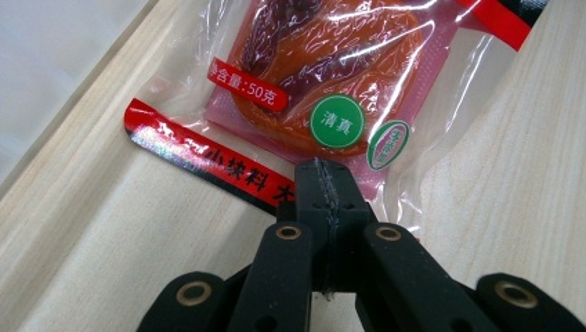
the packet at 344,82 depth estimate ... 9 centimetres.
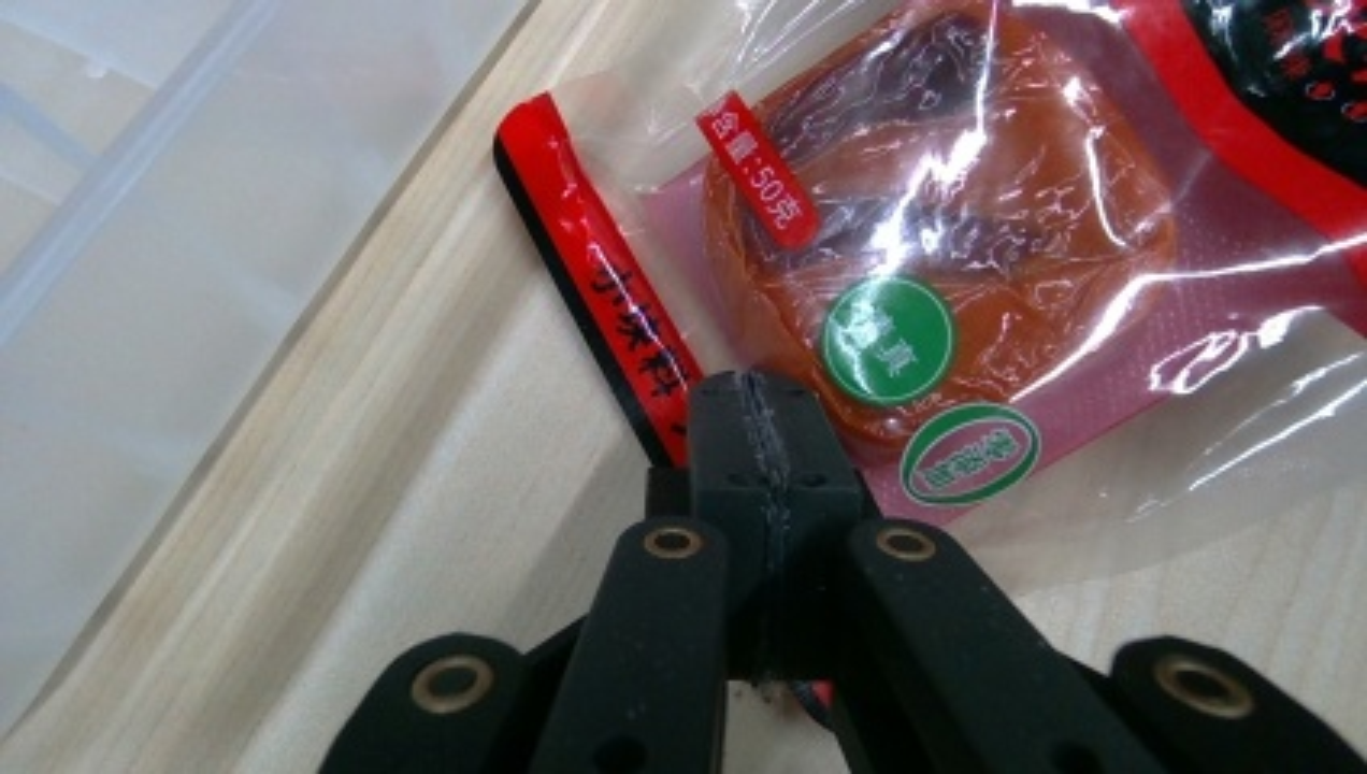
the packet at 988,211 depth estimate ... 8 centimetres.
